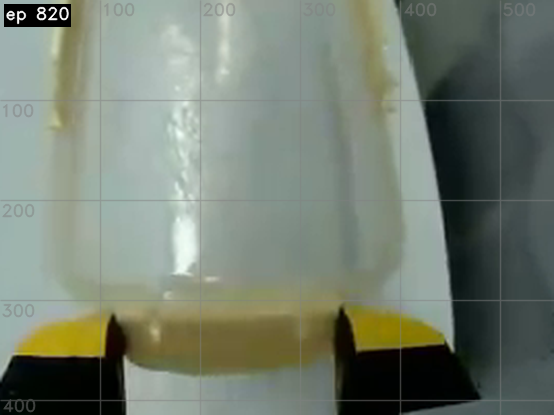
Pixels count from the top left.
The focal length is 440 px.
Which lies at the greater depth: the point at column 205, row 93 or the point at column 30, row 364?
The point at column 205, row 93.

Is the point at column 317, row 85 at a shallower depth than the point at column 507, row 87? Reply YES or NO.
YES.

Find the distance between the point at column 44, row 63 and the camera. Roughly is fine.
30 centimetres.

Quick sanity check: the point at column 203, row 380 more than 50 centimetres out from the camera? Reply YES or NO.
NO.

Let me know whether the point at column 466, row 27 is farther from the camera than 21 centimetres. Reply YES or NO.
YES.

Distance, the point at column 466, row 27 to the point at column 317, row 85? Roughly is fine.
18 centimetres.

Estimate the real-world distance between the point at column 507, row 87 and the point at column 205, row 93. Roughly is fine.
21 centimetres.

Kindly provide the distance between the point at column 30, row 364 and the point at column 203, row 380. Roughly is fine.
19 centimetres.

